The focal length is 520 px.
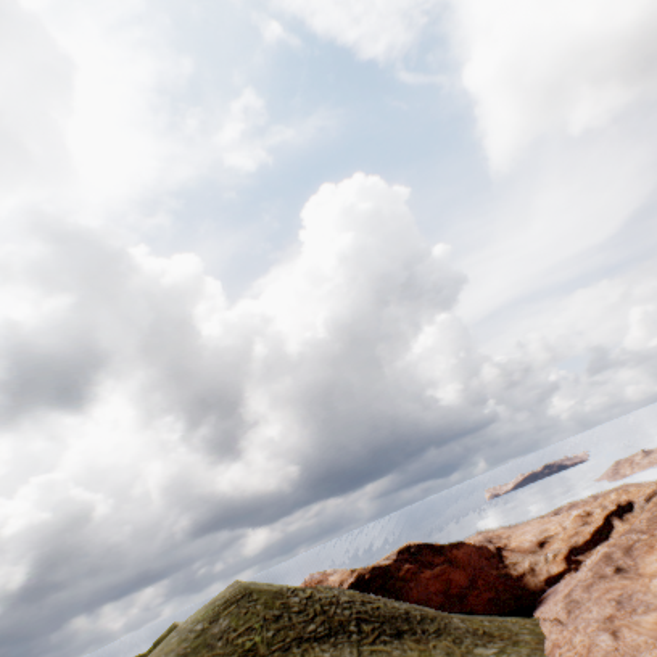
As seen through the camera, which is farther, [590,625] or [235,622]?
[235,622]

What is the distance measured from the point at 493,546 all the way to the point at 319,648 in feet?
128

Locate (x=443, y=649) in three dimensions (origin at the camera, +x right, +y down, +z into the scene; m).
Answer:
(7.04, 19.82, 29.03)

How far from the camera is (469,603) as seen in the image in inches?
1794

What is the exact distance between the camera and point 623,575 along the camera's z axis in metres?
35.9

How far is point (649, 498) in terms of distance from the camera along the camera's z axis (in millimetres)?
59716

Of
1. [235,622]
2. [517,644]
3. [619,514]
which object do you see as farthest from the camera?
[619,514]

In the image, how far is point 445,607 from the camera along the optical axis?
44189mm

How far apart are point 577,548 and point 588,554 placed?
1.26 meters

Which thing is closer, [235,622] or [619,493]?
[235,622]

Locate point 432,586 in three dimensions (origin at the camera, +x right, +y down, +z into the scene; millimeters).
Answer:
(9723, 24463, 45048)

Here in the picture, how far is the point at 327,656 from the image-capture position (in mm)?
28078

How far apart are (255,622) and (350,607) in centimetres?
646

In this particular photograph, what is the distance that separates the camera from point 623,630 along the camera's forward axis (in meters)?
24.7

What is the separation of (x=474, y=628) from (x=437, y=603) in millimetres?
12616

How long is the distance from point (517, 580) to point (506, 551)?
10150 mm

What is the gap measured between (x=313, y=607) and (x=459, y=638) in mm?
9985

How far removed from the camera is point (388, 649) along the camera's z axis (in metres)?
28.7

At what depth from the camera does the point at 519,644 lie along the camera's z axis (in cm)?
2977

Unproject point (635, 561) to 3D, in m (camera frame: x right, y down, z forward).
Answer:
(24.30, 18.73, 37.84)

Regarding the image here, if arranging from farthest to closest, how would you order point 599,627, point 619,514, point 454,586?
point 619,514 > point 454,586 > point 599,627

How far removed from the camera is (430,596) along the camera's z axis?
145 ft

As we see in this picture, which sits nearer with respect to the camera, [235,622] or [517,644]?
[517,644]
